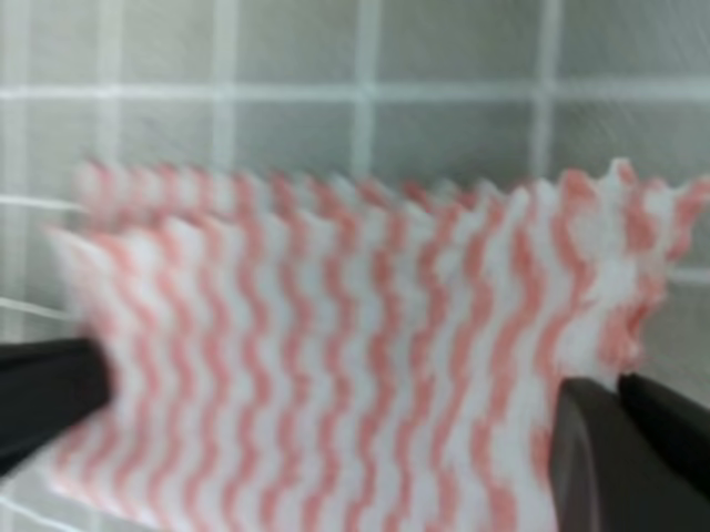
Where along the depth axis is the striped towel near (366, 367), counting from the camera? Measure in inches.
about 6.6 in

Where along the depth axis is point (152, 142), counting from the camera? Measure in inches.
about 8.8 in

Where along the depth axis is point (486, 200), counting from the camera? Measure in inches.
about 6.5 in

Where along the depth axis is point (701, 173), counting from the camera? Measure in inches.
about 5.9 in

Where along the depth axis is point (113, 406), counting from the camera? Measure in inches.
about 8.5 in

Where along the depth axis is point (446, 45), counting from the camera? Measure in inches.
about 6.9 in

